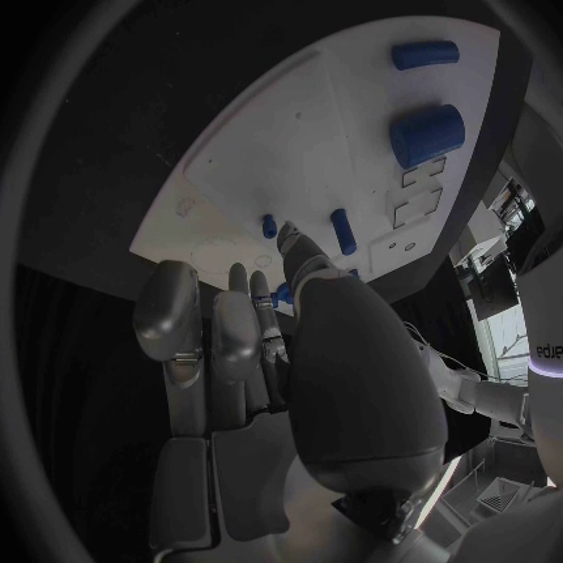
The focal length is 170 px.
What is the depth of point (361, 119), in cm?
9.9
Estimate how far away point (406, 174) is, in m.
0.138
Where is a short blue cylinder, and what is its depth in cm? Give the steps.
Position in the image: (338, 217)
Opposite edges: (337, 211), (350, 253)
Apparent size = √((350 - 337)² + (253 - 211)²) = 44 px
Real size ≈ 3.8 cm
Distance = focal length × real size / apparent size = 170 × 3.8 / 44 = 14.7 cm
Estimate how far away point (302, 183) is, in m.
0.129
